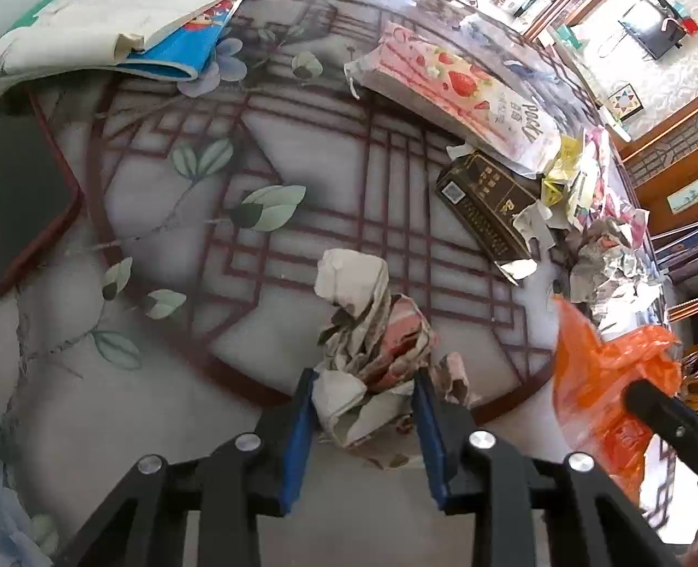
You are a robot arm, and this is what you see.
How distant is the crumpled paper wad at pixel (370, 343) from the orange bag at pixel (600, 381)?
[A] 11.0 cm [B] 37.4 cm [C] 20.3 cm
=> A
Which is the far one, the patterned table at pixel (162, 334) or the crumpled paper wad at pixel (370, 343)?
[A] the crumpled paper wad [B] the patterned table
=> B
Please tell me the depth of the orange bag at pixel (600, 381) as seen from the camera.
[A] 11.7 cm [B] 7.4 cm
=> A
